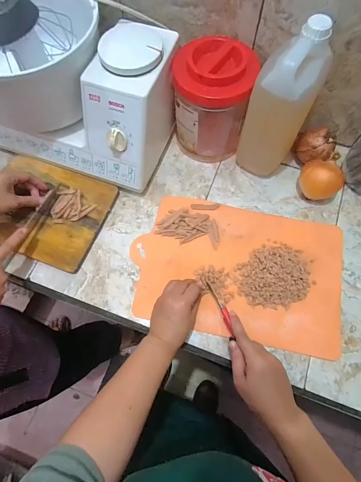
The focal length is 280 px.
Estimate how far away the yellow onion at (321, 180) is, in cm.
53.7
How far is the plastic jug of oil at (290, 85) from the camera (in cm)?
49.2
